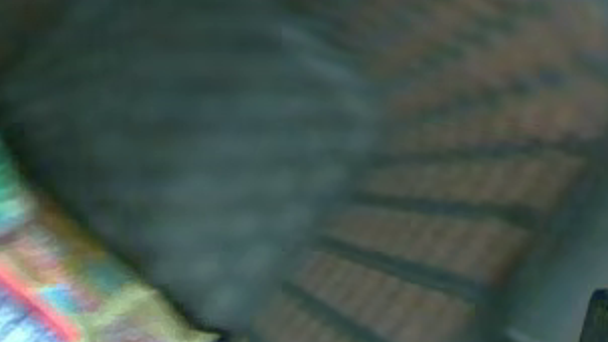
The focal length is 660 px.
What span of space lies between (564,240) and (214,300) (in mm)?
265

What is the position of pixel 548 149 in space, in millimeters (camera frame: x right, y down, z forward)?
(101, -9, 273)

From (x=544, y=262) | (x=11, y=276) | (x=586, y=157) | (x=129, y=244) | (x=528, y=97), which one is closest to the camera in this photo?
(x=544, y=262)

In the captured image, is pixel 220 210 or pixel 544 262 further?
pixel 220 210

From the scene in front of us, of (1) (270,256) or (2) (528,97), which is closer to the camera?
(2) (528,97)

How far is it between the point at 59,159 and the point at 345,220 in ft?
0.621

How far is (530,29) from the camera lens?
0.959 feet

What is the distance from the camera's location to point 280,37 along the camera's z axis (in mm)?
463

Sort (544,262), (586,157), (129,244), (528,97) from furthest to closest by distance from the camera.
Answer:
(129,244)
(528,97)
(586,157)
(544,262)

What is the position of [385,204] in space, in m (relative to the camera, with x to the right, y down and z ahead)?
(0.047, 0.018, 0.383)

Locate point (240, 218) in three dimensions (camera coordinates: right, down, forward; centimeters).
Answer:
(-4.3, 3.1, 44.6)

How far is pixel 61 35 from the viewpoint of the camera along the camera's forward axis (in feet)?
1.410

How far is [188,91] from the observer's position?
1.461 feet

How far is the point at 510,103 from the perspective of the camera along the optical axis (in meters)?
0.317

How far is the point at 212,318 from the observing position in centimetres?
43.6

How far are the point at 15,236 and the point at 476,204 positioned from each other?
0.266 meters

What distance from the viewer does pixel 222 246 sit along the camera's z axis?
442 millimetres

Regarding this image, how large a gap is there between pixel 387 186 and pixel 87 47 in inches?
8.67

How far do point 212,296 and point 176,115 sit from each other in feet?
0.402

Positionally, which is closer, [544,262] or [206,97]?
[544,262]

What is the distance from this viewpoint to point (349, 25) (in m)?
0.426

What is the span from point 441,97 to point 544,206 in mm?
144

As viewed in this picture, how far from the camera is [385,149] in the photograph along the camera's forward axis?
1.451ft
